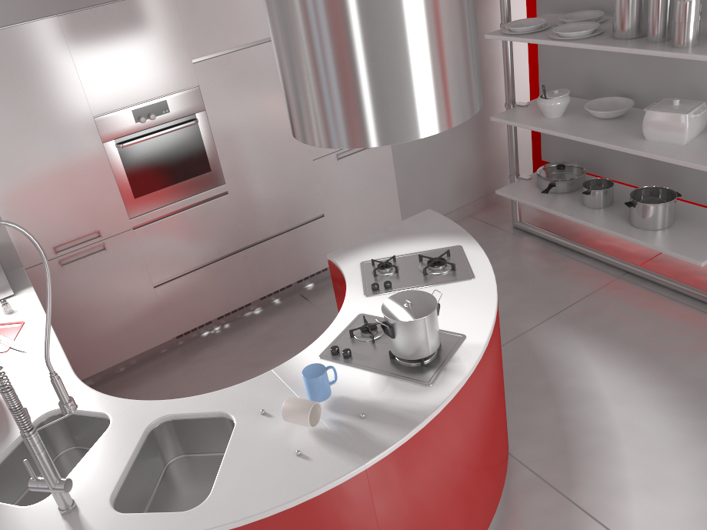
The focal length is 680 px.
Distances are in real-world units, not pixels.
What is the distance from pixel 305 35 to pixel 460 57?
0.46 meters

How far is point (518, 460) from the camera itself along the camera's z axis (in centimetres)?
305

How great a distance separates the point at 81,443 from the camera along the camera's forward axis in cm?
251

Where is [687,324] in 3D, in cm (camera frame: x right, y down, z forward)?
(179, 32, 368)

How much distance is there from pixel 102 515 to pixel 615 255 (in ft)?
11.5

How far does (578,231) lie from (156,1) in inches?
121

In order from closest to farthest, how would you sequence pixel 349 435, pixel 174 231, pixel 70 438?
pixel 349 435 < pixel 70 438 < pixel 174 231

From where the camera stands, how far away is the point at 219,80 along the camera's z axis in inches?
151

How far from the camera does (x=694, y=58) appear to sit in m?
3.04

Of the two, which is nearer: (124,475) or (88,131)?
(124,475)

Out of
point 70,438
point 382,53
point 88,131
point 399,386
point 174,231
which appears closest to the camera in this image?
point 382,53

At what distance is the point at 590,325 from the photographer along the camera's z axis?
3804 mm

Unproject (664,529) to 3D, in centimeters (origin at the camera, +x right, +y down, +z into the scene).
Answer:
(119, 101, 263)

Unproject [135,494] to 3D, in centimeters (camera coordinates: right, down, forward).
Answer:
(-69, 73, 216)

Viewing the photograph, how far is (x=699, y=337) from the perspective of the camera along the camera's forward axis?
357 centimetres

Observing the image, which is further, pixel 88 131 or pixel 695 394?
pixel 88 131

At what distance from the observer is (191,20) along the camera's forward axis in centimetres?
364

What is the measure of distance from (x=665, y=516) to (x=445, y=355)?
3.85ft

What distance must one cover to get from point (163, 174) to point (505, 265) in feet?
7.36

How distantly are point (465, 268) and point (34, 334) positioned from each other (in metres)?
1.88

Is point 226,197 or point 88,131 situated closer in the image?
point 88,131

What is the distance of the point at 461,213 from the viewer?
17.0 ft

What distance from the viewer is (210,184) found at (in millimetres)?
4013
